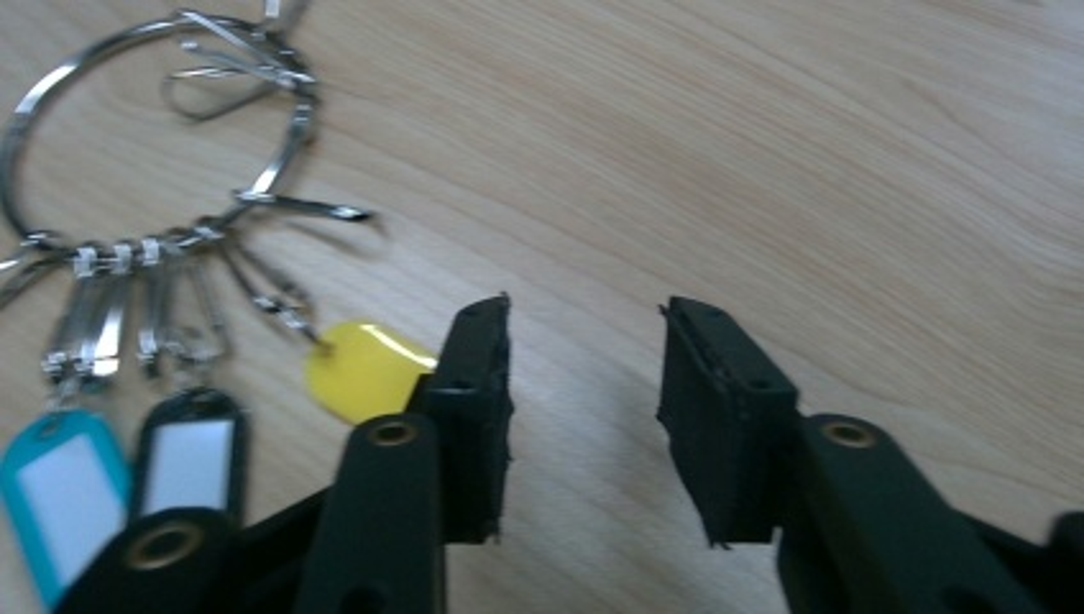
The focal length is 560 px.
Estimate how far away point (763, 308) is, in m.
0.136
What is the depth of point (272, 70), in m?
0.166
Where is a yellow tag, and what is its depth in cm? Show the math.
Location: (364, 369)
Edges: (336, 413), (391, 330)
Size in the image = sqrt((391 - 336)**2 + (413 - 330)**2) = 100 px
Actual size ~ 2.2 cm
Depth = focal length * actual size / size in the image = 560 * 2.2 / 100 = 12.3 cm
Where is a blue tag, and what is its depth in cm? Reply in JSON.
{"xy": [49, 482], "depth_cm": 11.3}
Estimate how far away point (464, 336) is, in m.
0.085
